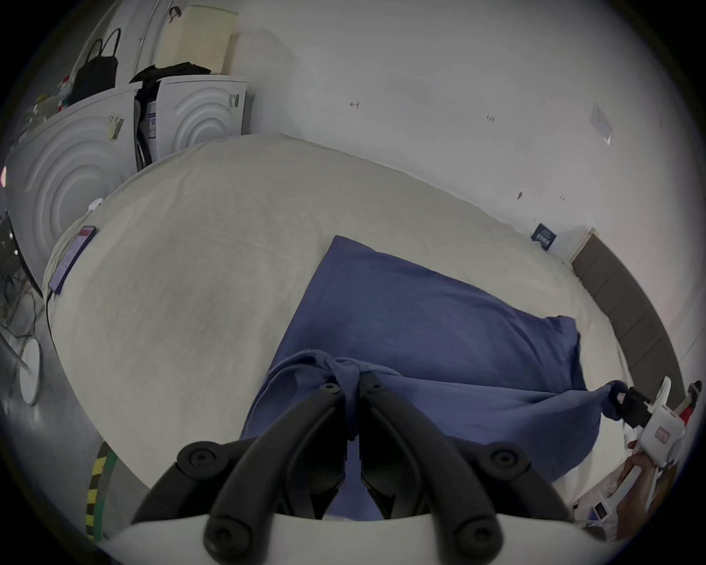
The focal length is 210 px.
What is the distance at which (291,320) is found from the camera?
0.213 metres

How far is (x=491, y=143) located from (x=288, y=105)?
43.35 inches

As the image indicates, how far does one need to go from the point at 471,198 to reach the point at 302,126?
3.318 ft

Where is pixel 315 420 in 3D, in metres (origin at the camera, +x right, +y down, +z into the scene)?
(-0.014, 0.050, 0.065)

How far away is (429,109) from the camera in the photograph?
0.733 m

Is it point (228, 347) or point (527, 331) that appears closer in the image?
point (228, 347)

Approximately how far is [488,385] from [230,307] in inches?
12.48

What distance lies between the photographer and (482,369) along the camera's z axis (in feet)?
0.723

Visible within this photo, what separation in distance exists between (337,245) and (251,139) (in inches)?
32.90

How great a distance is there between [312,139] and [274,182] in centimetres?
77.6

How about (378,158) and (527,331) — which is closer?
(527,331)

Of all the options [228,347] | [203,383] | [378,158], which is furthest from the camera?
[378,158]

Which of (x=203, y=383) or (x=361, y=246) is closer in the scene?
(x=203, y=383)

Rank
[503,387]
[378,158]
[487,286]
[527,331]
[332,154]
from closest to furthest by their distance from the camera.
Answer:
[503,387]
[527,331]
[487,286]
[332,154]
[378,158]

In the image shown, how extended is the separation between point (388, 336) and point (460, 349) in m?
0.102

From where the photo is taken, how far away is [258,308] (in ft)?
0.698

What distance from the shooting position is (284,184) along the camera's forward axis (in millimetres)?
432

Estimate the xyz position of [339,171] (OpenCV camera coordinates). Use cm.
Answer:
(-4.4, -34.6, 59.1)

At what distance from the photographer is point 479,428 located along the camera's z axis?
157 millimetres

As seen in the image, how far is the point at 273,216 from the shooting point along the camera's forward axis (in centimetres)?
33.4

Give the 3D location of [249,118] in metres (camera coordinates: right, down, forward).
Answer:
(-0.647, -1.024, 0.922)

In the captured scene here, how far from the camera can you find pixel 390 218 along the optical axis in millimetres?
439

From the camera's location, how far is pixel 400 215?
0.466 meters
